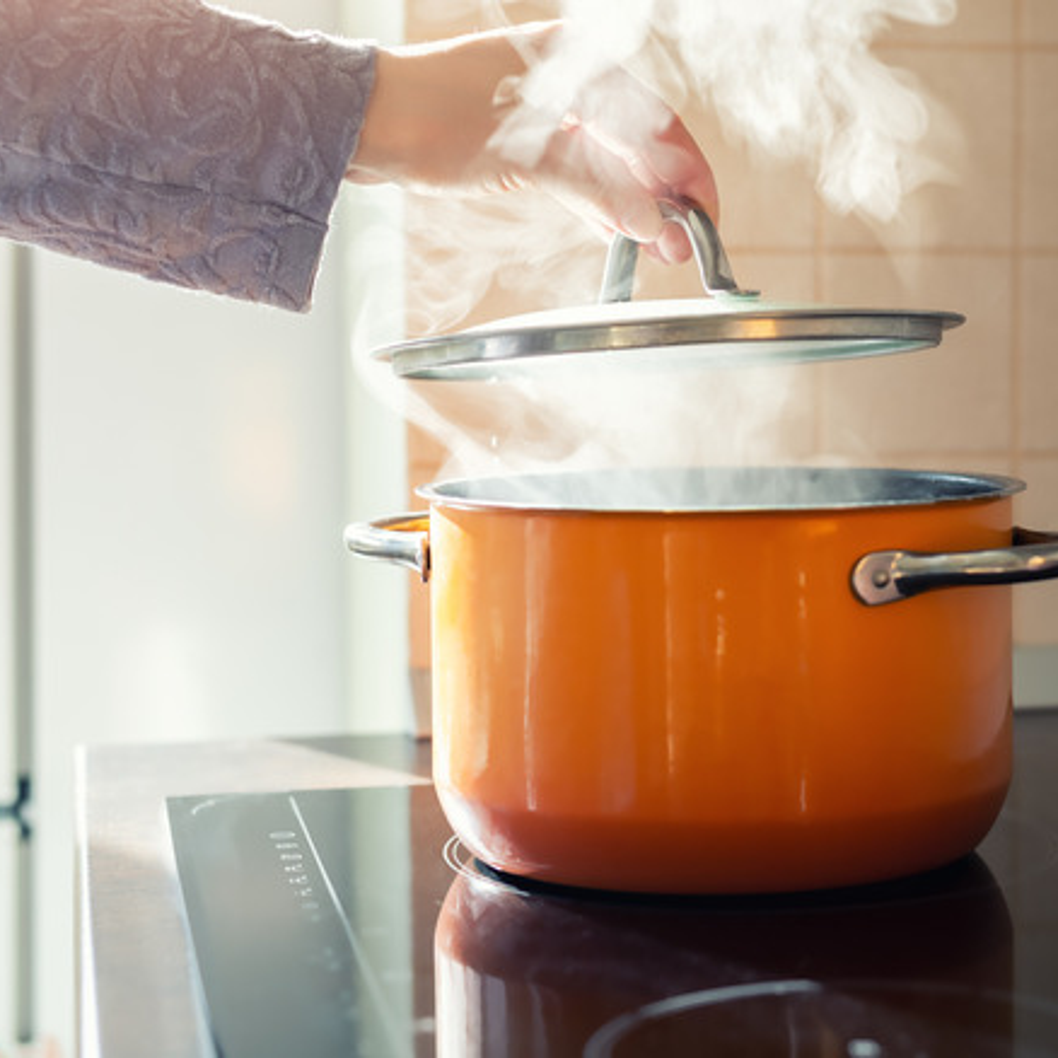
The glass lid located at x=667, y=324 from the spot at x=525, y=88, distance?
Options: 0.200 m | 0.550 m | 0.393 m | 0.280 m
0.200 m
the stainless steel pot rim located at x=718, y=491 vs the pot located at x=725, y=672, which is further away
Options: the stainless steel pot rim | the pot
the stainless steel pot rim
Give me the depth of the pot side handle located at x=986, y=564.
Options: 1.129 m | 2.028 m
1.129 m
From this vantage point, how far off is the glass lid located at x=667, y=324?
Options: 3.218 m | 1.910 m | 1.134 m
1.134 m
